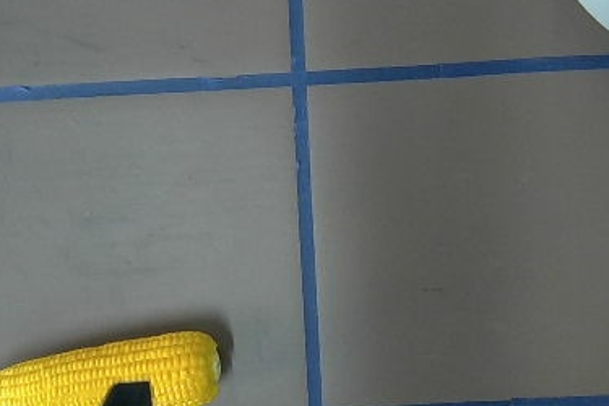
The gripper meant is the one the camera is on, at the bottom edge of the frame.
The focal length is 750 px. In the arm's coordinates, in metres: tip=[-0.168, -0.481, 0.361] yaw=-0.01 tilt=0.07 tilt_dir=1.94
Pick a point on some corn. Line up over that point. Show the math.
Corn: pixel (59, 390)
Where the gripper would land: (349, 186)
Error right in the picture ≈ -0.190 m
Error up in the picture ≈ -0.128 m
Picture right, in the arm's axes = (cos(yaw), sin(yaw)) = (cos(-0.01), sin(-0.01)) = (1.000, -0.010)
Picture up, in the arm's axes = (-sin(yaw), cos(yaw)) = (0.010, 1.000)
Move = error right × picture right + error up × picture up = -0.190 × (1.000, -0.010) + (-0.128) × (0.010, 1.000) = (-0.191, -0.126) m
New position = tip + move = (-0.168, -0.481) + (-0.191, -0.126) = (-0.359, -0.607) m
Distance to move = √((-0.191)² + (-0.126)²) = 0.229 m
Lined up to begin with (within 0.02 m)? 0.229 ≥ 0.02, so no
